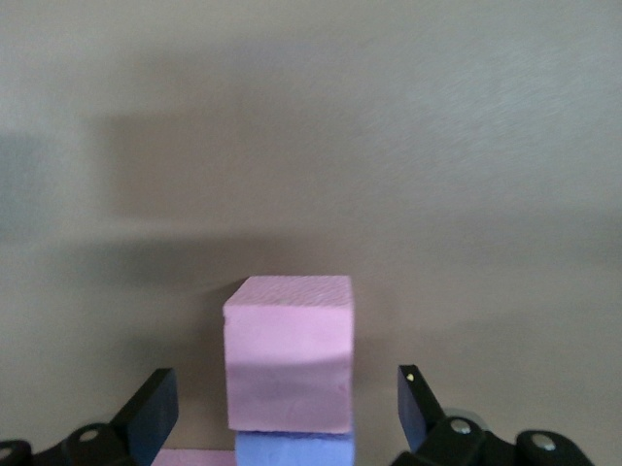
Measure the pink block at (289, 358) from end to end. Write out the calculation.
Real size ~ 7.7 cm
Endpoints: (289, 277), (289, 431)
Size in pixels = 431 - 277 = 154 px
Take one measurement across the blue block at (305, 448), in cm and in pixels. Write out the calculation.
Real size ~ 5.4 cm
Endpoints: (235, 448), (354, 448)
Size in pixels = 354 - 235 = 119 px
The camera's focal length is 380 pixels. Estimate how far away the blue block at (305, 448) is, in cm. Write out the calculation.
Depth = focal length * real size / size in pixels = 380 * 5.4 / 119 = 17.2 cm
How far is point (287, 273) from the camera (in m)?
0.223
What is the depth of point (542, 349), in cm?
22.2
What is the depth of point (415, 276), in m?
0.220
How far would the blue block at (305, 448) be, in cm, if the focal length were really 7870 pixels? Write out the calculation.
Depth = focal length * real size / size in pixels = 7870 * 5.4 / 119 = 357.1 cm
